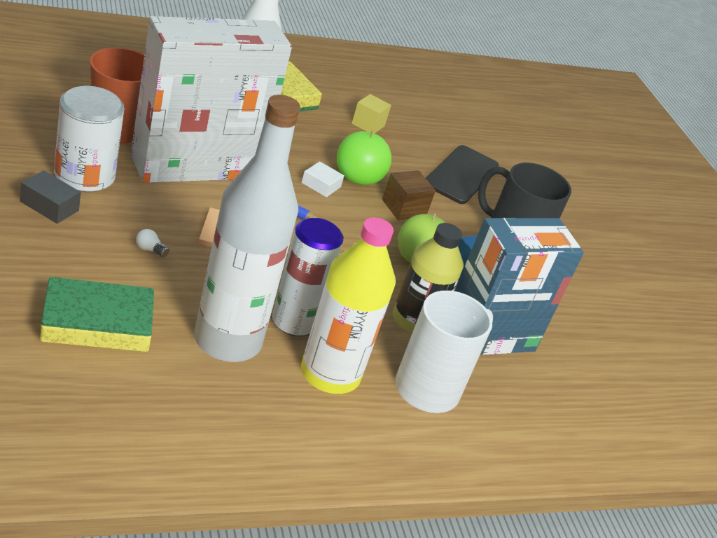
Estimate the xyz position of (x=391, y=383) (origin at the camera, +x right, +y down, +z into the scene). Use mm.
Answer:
(36, 126, 1161)

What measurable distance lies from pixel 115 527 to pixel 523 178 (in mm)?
724

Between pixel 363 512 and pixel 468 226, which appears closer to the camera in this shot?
pixel 363 512

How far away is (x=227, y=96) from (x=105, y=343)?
14.45 inches

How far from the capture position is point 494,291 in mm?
1166

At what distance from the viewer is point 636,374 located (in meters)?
1.281

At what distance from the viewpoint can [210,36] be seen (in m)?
1.246

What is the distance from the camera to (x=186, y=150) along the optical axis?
132.1 centimetres

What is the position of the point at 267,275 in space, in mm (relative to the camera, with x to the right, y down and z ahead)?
(-91, 7, 1059)

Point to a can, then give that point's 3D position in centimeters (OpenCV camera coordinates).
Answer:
(88, 138), at (-31.6, -15.3, 123.2)

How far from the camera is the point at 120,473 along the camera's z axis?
3.206 feet

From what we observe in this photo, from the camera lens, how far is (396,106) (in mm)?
1643

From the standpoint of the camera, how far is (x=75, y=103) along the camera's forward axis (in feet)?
4.036

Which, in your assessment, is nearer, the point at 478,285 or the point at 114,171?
the point at 478,285

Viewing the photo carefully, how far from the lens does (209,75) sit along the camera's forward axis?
126.0cm

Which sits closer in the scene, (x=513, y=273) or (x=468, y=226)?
(x=513, y=273)

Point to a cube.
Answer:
(408,194)

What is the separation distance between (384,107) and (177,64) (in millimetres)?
407

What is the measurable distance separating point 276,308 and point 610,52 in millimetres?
3497
